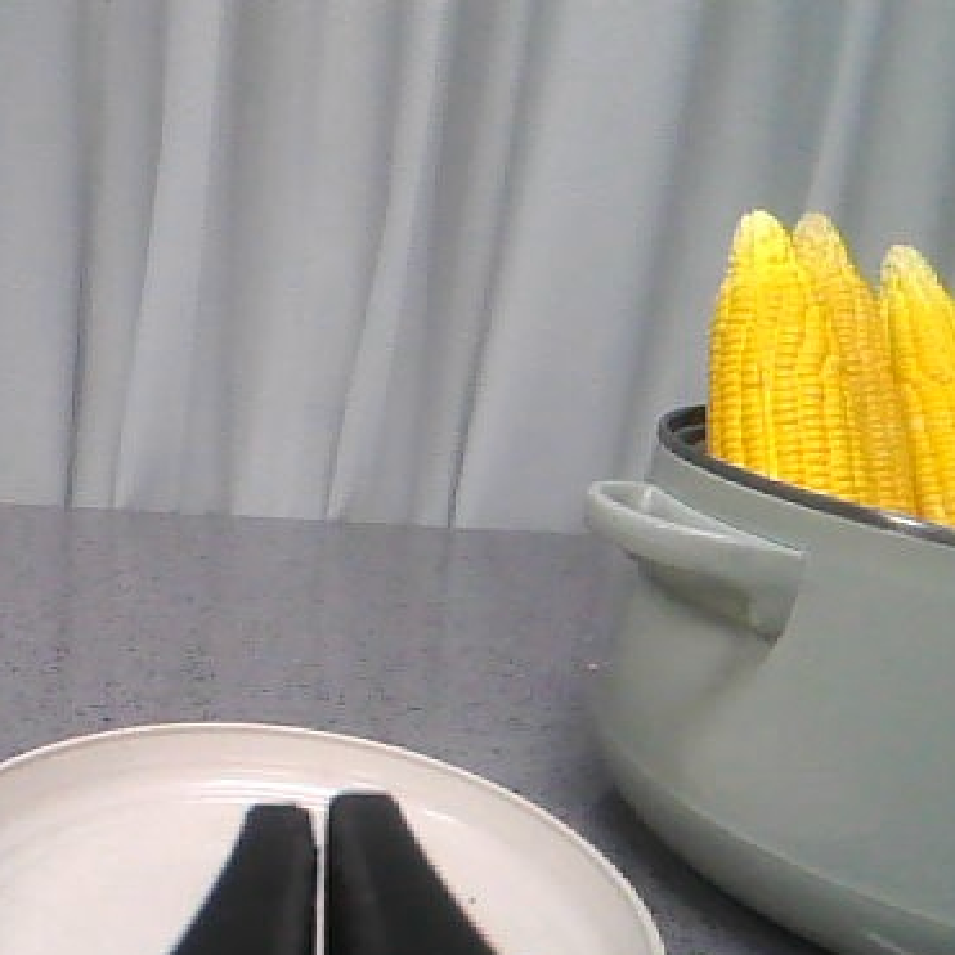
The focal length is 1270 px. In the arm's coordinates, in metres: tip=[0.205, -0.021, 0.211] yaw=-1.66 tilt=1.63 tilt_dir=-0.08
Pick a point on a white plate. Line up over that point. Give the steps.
White plate: at (91, 889)
Where the gripper would land: below the image
Offset right in the image ≈ -0.045 m
Offset up in the image ≈ 0.205 m
Image right, in the arm's axes = (cos(yaw), sin(yaw)) = (cos(-1.66), sin(-1.66)) = (-0.089, -0.996)
Image up, in the arm's axes = (-sin(yaw), cos(yaw)) = (0.996, -0.089)
Move = offset right · image right + offset up · image up = -0.045 · (-0.089, -0.996) + 0.205 · (0.996, -0.089) = (0.208, 0.027) m
Goal = tip + move = (0.205, -0.021) + (0.208, 0.027) = (0.413, 0.006) m
Distance to move = √(0.208² + 0.027²) = 0.210 m
Already lined up (within 0.02 m)? 0.210 ≥ 0.02, so no
